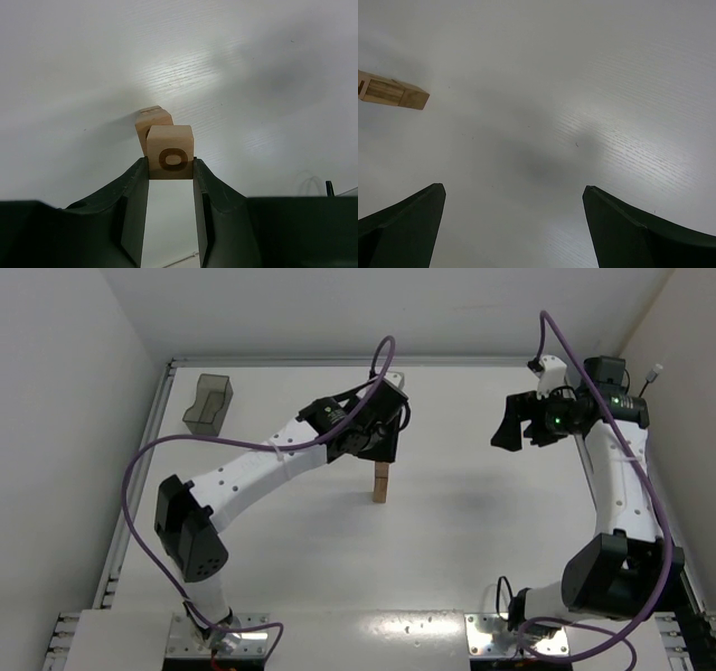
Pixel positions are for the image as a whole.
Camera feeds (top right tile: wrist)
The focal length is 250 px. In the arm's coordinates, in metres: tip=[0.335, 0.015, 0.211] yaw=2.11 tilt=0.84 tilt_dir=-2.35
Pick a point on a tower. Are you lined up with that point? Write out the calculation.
Tower: at (371, 89)
Going straight down, the gripper lands at: (554, 163)
Error right in the image ~ -0.213 m
Error up in the image ~ 0.096 m
Image right, in the arm's axes = (cos(yaw), sin(yaw)) = (cos(2.11), sin(2.11)) = (-0.513, 0.858)
Image up, in the arm's axes = (-sin(yaw), cos(yaw)) = (-0.858, -0.513)
Move = error right * image right + error up * image up = -0.213 * (-0.513, 0.858) + 0.096 * (-0.858, -0.513) = (0.027, -0.232) m
Target = tip + move = (0.335, 0.015) + (0.027, -0.232) = (0.362, -0.217) m
Length of the move = sqrt(0.027**2 + (-0.232)**2) = 0.234 m
Lined up (within 0.02 m)? 0.234 >= 0.02, so no
